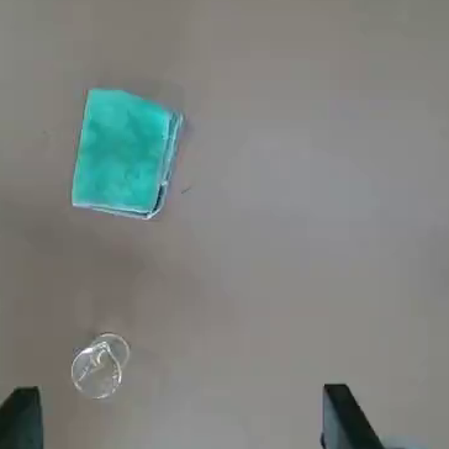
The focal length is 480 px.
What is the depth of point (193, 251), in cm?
61.6
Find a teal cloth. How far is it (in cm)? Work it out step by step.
Pixel: (127, 138)
Edge pixels: (116, 212), (134, 95)
Span in the image = √((134 − 116)² + (212 − 95)²) = 118 px
Real span ≈ 14.6 cm
Depth = focal length × real span ÷ span in the image = 480 × 14.6 ÷ 118 = 59.4 cm
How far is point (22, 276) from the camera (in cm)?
61.9
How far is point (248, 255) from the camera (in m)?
0.617
